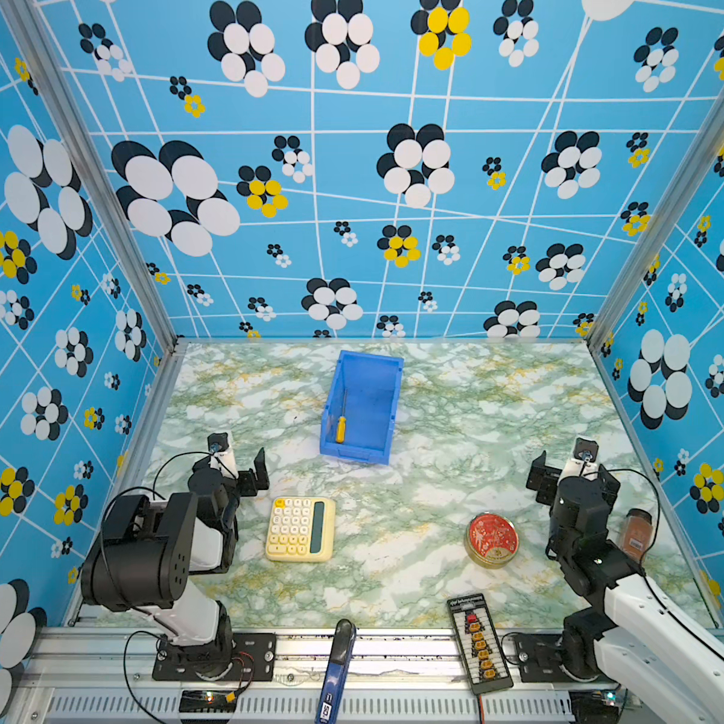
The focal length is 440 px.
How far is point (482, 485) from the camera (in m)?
0.95
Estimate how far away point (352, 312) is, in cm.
120.3
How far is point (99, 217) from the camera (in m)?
0.94
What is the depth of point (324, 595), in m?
0.82
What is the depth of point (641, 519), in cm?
87.2
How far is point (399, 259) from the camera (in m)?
1.08
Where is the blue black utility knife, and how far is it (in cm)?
(346, 631), 73.2 cm
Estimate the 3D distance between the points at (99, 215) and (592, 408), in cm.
120.1
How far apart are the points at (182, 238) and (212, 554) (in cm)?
71.6
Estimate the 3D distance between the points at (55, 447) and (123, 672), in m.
0.41
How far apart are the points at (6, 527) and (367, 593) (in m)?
0.61
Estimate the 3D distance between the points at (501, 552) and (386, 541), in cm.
21.7
